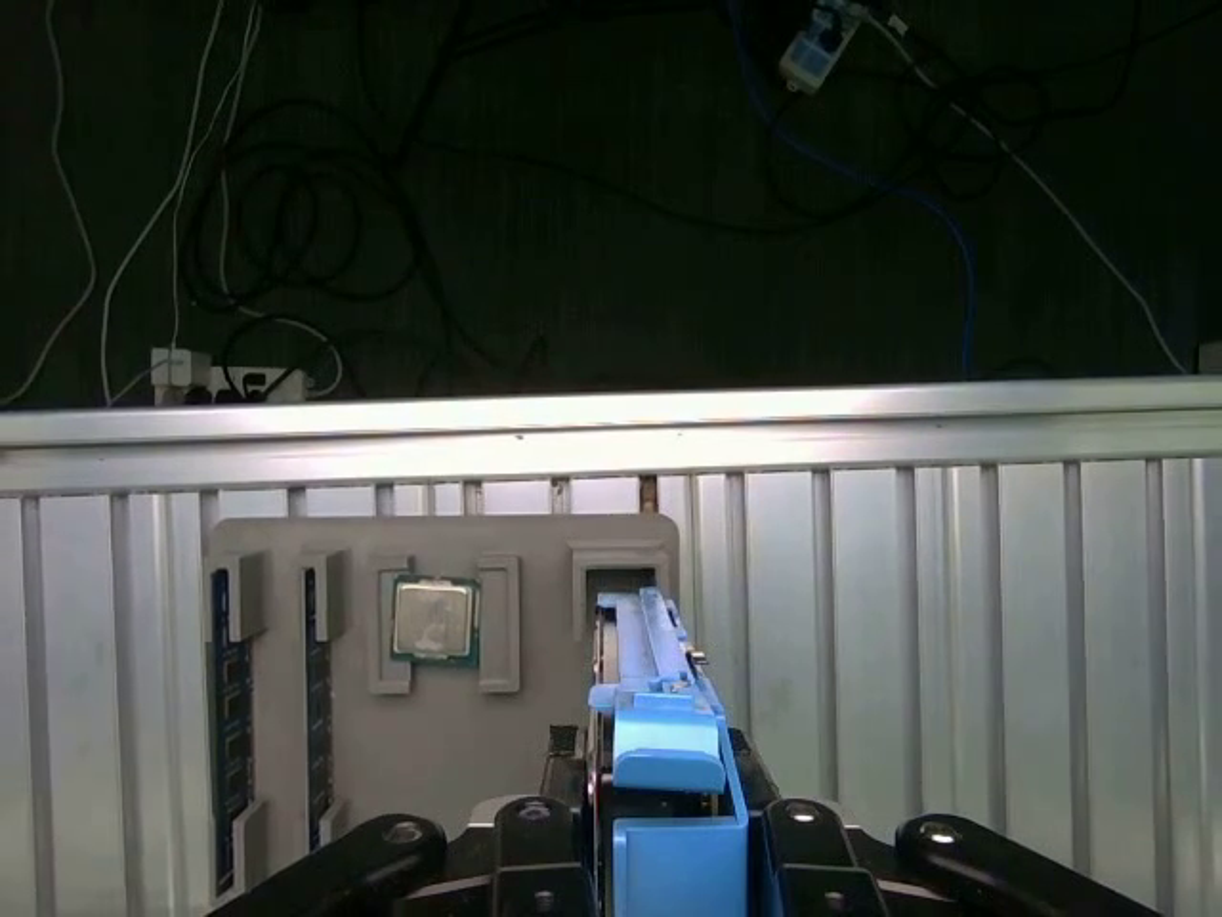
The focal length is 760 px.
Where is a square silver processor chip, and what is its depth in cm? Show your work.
Position in the image: (434, 610)
Opposite edges: (395, 617), (477, 621)
Apparent span = √((477 − 395)² + (621 − 617)²) = 82 px
True span ≈ 3.5 cm
Depth = focal length × true span ÷ apparent span = 760 × 3.5 ÷ 82 = 32.4 cm
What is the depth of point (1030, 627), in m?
0.35
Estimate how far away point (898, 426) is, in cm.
34.8
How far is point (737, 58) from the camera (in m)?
1.18
